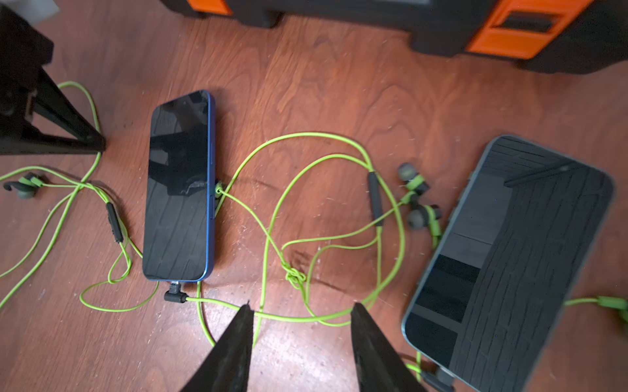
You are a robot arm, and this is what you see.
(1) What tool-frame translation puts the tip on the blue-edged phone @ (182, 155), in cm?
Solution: left by 10.1 centimeters, up by 3.2 centimeters, forward by 11.2 centimeters
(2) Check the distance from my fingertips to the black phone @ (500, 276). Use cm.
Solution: ~12.8 centimeters
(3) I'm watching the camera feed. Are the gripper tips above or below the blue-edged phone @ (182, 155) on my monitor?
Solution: below
